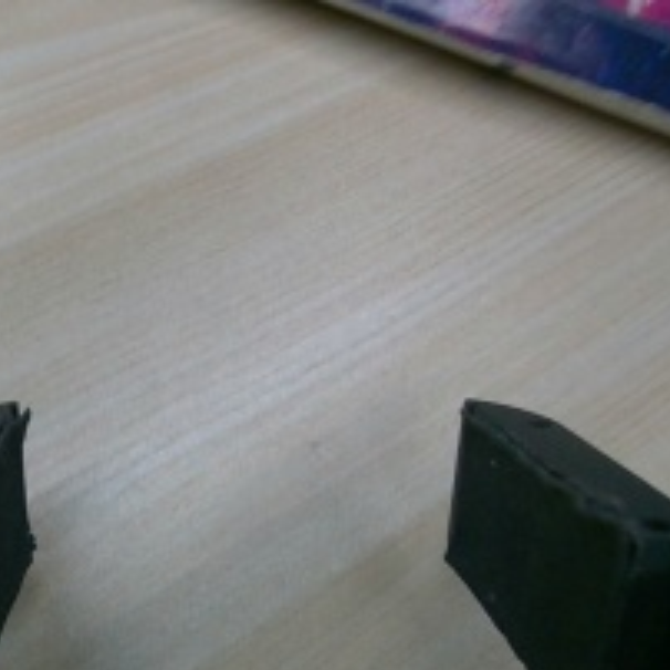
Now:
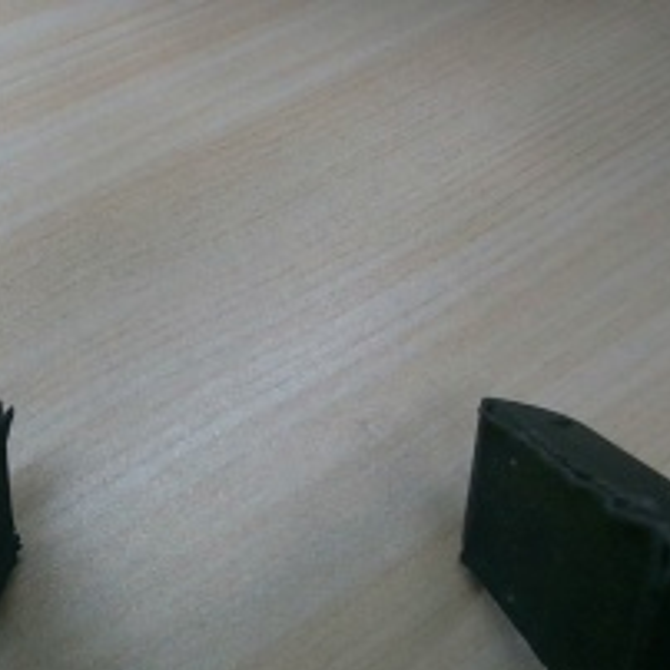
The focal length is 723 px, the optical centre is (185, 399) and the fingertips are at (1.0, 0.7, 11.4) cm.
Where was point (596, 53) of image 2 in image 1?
[529, 107]
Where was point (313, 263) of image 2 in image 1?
[270, 295]
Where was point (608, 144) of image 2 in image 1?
[540, 192]
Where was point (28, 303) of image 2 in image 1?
[2, 326]
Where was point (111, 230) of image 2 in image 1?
[82, 258]
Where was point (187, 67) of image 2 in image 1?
[155, 106]
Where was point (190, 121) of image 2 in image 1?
[158, 157]
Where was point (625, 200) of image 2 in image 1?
[553, 244]
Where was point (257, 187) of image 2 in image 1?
[219, 221]
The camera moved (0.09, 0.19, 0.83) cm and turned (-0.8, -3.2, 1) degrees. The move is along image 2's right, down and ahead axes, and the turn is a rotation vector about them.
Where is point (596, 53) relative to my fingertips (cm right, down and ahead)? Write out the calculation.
Same point in image 1: (529, 107)
Lens distortion: small
Without the rotation = (529, 107) rotated by (0.8, 3.2, -1) degrees = (577, 80)
Disparity in y = 80 - 53 = 27 px
Pixels from centre = 80 - 399 = -319 px
Depth = (focal length * move down - pixels from centre * move ahead) / disparity = (723 * 0.19 - (-319) * 0.83) / 27 = (137.37 - (-264.77)) / 27 = 402.14 / 27 = 14.9 cm
Right of the camera = (x - centre x) * depth / focal length = (596 - 185) * 14.9 / 723 = 8.5 cm
Down from the camera = (y - centre y) * depth / focal length = (53 - 399) * 14.9 / 723 = -7.1 cm
Offset = (right, down, depth) - fingertips = (8.5, -7.1, 14.9) - (1.0, 0.7, 11.4) = (7.5, -7.8, 3.5) cm
Would the fingertips close on that exact spot? no
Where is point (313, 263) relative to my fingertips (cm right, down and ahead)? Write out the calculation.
Same point in image 1: (270, 295)
Lens distortion: small
Without the rotation = (270, 295) rotated by (0.8, 3.2, -1) degrees = (310, 282)
Disparity in y = 282 - 263 = 19 px
Pixels from centre = 282 - 399 = -117 px
Depth = (focal length * move down - pixels from centre * move ahead) / disparity = (723 * 0.19 - (-117) * 0.83) / 19 = (137.37 - (-97.11)) / 19 = 234.48 / 19 = 12.3 cm
Right of the camera = (x - centre x) * depth / focal length = (313 - 185) * 12.3 / 723 = 2.2 cm
Down from the camera = (y - centre y) * depth / focal length = (263 - 399) * 12.3 / 723 = -2.3 cm
Offset = (right, down, depth) - fingertips = (2.2, -2.3, 12.3) - (1.0, 0.7, 11.4) = (1.2, -3.0, 0.9) cm
Would the fingertips close on that exact spot? no
